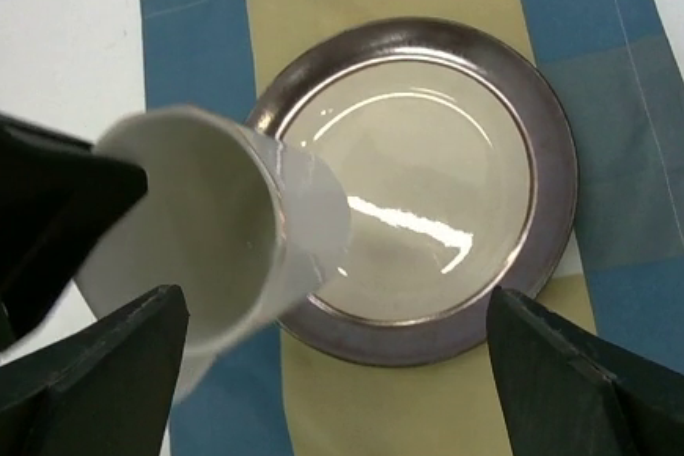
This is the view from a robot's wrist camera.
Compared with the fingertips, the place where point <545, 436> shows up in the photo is lower.
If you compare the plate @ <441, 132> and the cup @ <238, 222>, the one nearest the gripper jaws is the cup.
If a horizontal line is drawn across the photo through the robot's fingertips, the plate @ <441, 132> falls above it.
